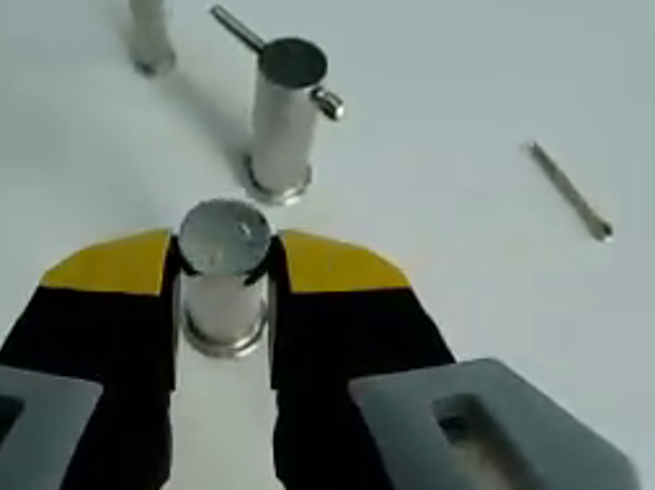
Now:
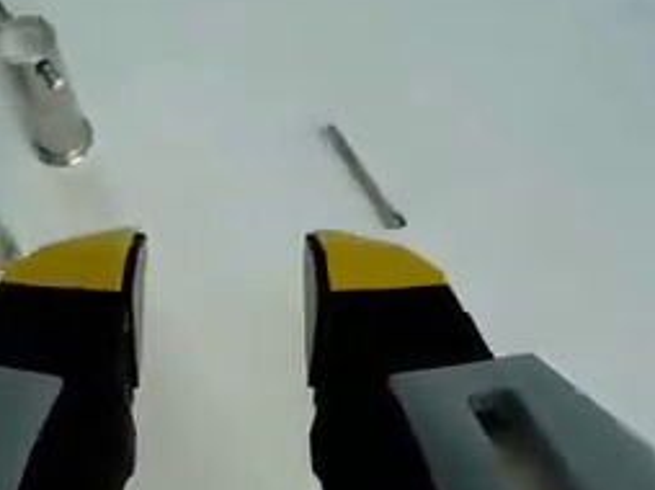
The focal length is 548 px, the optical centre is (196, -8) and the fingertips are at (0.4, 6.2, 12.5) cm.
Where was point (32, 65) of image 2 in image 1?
[301, 94]
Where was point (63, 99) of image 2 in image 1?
[311, 125]
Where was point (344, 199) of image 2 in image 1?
[551, 212]
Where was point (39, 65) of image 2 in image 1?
[313, 94]
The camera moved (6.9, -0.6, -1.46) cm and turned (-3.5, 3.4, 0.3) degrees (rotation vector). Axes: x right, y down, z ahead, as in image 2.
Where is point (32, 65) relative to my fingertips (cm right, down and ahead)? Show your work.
Match in image 1: (301, 94)
Lens distortion: small
With the camera's turn undone = (301, 94) rotated by (3.5, -3.4, -0.3) degrees = (267, 58)
Shift in x = 267 - 32 = 235 px
Pixels from centre = 267 - 196 = 71 px
Depth = (focal length * move right - pixels from centre * move ahead) / shift = (548 * 6.9 - 71 * (-1.46)) / 235 = (3781.2 - (-103.66)) / 235 = 3884.86 / 235 = 16.5 cm
Right of the camera ~ -5.1 cm
Down from the camera ~ 2.3 cm
From the fingertips = (right, down, depth) - fingertips = (-5.1, 2.3, 16.5) - (0.4, 6.2, 12.5) = (-5.5, -3.9, 4.0) cm
Would closing now pinch that exact spot? no
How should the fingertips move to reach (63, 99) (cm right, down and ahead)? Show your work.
Match in image 1: (311, 125)
Lens distortion: small
With the camera's turn undone = (311, 125) rotated by (3.5, -3.4, -0.3) degrees = (277, 88)
Shift in x = 277 - 63 = 214 px
Pixels from centre = 277 - 196 = 81 px
Depth = (focal length * move right - pixels from centre * move ahead) / shift = (548 * 6.9 - 81 * (-1.46)) / 214 = (3781.2 - (-118.26)) / 214 = 3899.46 / 214 = 18.2 cm
Right of the camera ~ -4.6 cm
Down from the camera ~ 3.7 cm
From the fingertips = (right, down, depth) - fingertips = (-4.6, 3.7, 18.2) - (0.4, 6.2, 12.5) = (-5.0, -2.5, 5.7) cm
Would closing now pinch that exact spot? no
